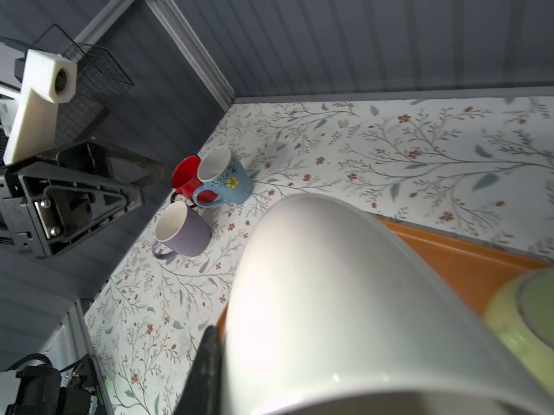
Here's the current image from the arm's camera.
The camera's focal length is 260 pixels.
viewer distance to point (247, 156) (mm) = 622
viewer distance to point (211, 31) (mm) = 634
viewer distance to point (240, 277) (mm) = 87
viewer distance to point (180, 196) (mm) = 669
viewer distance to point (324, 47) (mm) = 515
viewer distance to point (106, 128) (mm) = 595
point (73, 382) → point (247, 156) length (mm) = 591
